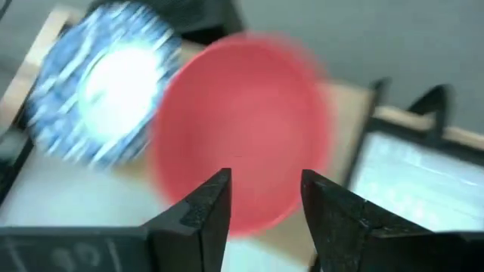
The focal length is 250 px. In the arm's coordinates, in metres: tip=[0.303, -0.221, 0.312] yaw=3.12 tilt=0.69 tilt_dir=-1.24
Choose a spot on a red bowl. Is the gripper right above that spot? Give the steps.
Red bowl: at (243, 120)
Spot straight below the gripper: (302, 200)
Error right in the picture ≈ -0.037 m
Error up in the picture ≈ 0.063 m
Picture right, in the arm's axes = (cos(yaw), sin(yaw)) = (cos(3.12), sin(3.12)) = (-1.000, 0.022)
Picture up, in the arm's axes = (-sin(yaw), cos(yaw)) = (-0.022, -1.000)
Move = error right × picture right + error up × picture up = -0.037 × (-1.000, 0.022) + 0.063 × (-0.022, -1.000) = (0.036, -0.064) m
Target = tip + move = (0.303, -0.221) + (0.036, -0.064) = (0.339, -0.285) m
Distance to move = √(0.036² + (-0.064)²) = 0.073 m
Lined up (within 0.02 m)? 0.073 ≥ 0.02, so no
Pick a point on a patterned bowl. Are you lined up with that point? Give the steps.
Patterned bowl: at (110, 66)
Spot straight below the gripper: (302, 200)
Error right in the picture ≈ -0.222 m
Error up in the picture ≈ 0.162 m
Picture right, in the arm's axes = (cos(yaw), sin(yaw)) = (cos(3.12), sin(3.12)) = (-1.000, 0.022)
Picture up, in the arm's axes = (-sin(yaw), cos(yaw)) = (-0.022, -1.000)
Move = error right × picture right + error up × picture up = -0.222 × (-1.000, 0.022) + 0.162 × (-0.022, -1.000) = (0.218, -0.167) m
Target = tip + move = (0.303, -0.221) + (0.218, -0.167) = (0.521, -0.388) m
Distance to move = √(0.218² + (-0.167)²) = 0.275 m
Lined up (within 0.02 m)? 0.275 ≥ 0.02, so no
